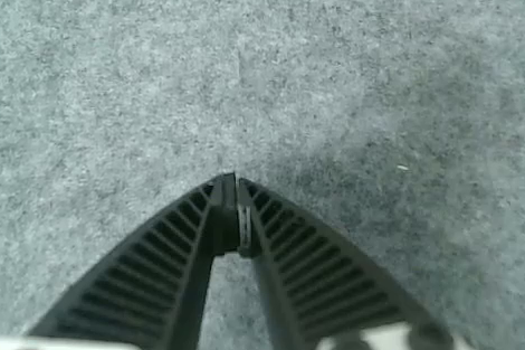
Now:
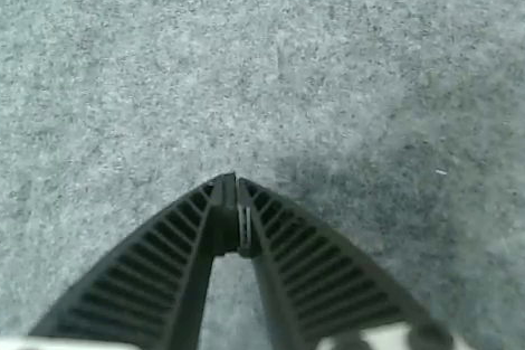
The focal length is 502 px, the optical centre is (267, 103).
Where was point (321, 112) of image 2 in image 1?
[284, 114]
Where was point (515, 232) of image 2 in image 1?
[477, 222]
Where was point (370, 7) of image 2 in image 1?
[329, 7]
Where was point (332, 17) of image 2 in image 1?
[292, 19]
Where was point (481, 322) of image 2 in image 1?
[447, 313]
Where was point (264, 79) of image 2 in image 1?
[226, 85]
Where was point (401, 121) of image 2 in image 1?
[362, 119]
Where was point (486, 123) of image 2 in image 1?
[445, 117]
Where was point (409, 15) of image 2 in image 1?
[367, 13]
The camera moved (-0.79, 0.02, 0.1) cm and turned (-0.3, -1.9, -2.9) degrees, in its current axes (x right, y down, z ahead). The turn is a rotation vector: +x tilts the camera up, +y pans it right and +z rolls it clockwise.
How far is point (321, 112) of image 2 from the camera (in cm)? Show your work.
Same point in image 1: (284, 114)
Lens distortion: small
Without the rotation = (284, 114) rotated by (0.3, 1.9, 2.9) degrees = (300, 113)
Shift in x = 300 − 321 = -21 px
Pixels from centre = 300 − 267 = 33 px
Depth = (focal length × move right − pixels from centre × move ahead) ÷ shift = (502 × (-0.79) − 33 × 0.1) ÷ (-21) = (-396.58 − 3.3) ÷ (-21) = -399.88 ÷ (-21) = 19.0 cm
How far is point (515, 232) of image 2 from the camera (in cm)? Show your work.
Same point in image 1: (477, 222)
Lens distortion: small
Without the rotation = (477, 222) rotated by (0.3, 1.9, 2.9) degrees = (490, 232)
Shift in x = 490 − 515 = -25 px
Pixels from centre = 490 − 267 = 223 px
Depth = (focal length × move right − pixels from centre × move ahead) ÷ shift = (502 × (-0.79) − 223 × 0.1) ÷ (-25) = (-396.58 − 22.3) ÷ (-25) = -418.88 ÷ (-25) = 16.8 cm
